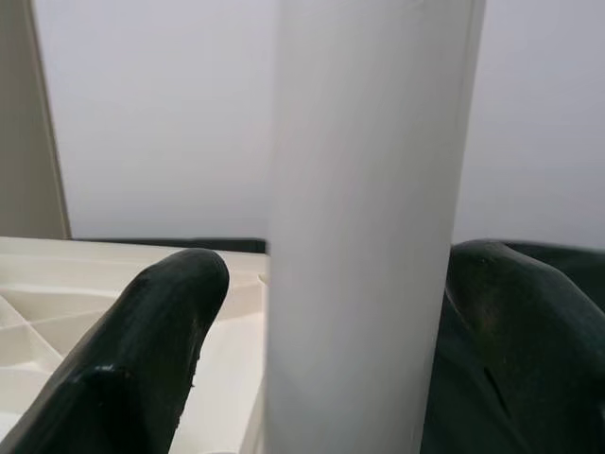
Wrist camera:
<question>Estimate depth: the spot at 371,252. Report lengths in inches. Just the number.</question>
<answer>2.9</answer>
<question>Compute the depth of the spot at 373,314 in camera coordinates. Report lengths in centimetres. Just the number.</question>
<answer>7.5</answer>
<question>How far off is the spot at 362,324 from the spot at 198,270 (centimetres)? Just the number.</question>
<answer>3.7</answer>
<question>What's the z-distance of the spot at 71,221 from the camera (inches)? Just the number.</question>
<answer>20.8</answer>
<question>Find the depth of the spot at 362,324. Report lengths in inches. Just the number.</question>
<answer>3.0</answer>
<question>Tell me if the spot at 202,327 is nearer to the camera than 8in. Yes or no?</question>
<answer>Yes.</answer>
